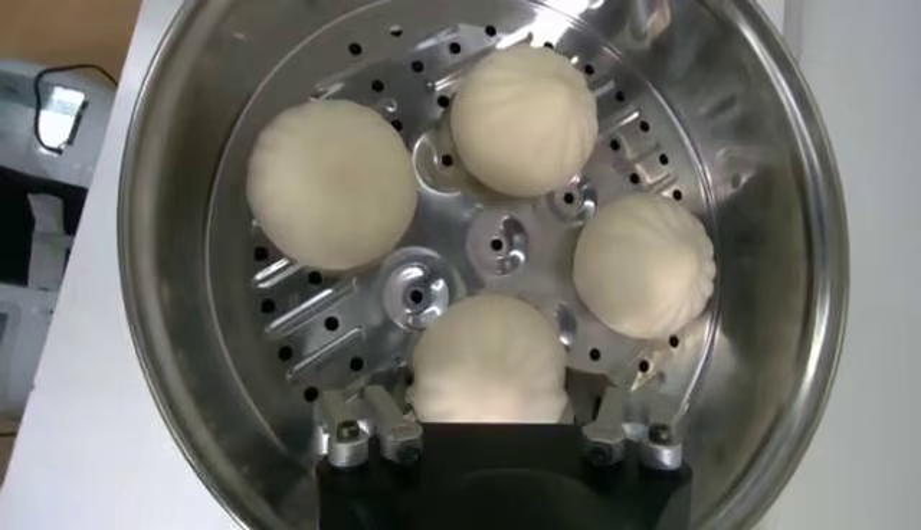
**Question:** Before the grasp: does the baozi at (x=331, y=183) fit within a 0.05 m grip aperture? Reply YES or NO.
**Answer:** NO.

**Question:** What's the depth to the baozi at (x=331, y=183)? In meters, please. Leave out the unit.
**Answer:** 0.187

